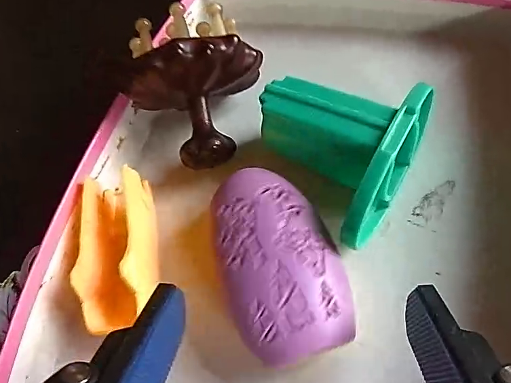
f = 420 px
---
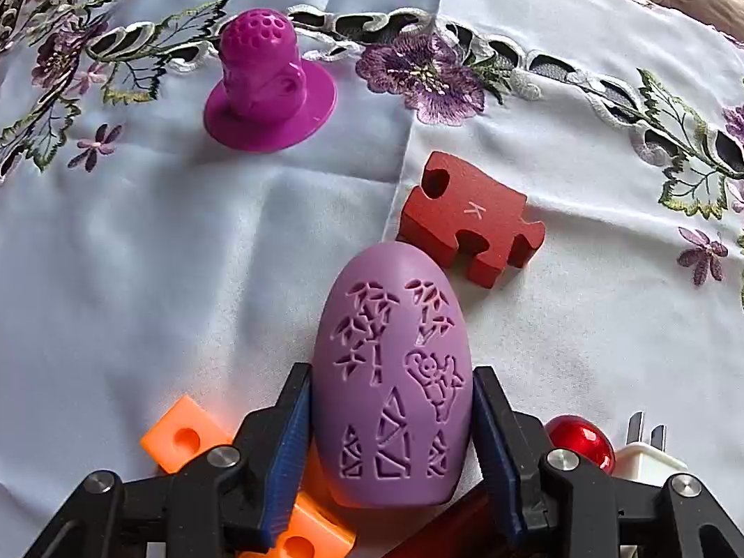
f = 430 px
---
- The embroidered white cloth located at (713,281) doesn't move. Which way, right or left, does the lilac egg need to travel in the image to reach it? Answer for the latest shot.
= right
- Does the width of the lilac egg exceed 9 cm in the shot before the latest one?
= No.
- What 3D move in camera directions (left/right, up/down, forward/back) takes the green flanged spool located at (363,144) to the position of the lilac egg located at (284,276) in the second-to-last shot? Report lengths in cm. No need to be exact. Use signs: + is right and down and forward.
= -3, 4, -1
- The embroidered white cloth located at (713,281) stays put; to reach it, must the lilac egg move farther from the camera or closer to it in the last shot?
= farther
